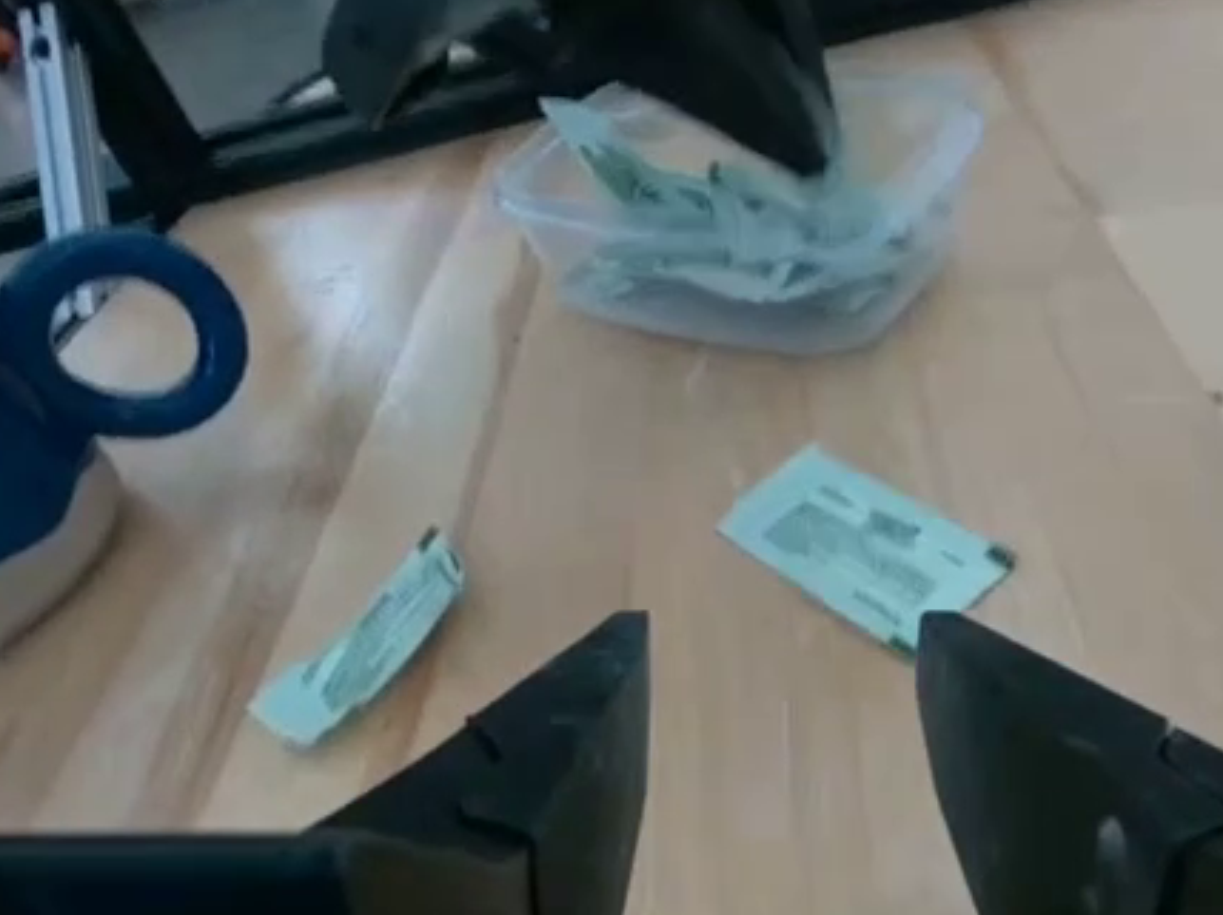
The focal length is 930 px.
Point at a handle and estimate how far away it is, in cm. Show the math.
Position in the image: (101, 255)
Edge pixels: (52, 405), (199, 258)
Size in pixels = sqrt((199 - 52)^2 + (405 - 258)^2) = 208 px
Actual size ≈ 6.0 cm
Distance = focal length * actual size / size in pixels = 930 * 6.0 / 208 = 26.8 cm
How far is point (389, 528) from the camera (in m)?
0.255
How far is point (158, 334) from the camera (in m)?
0.391
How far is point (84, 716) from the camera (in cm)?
22.9
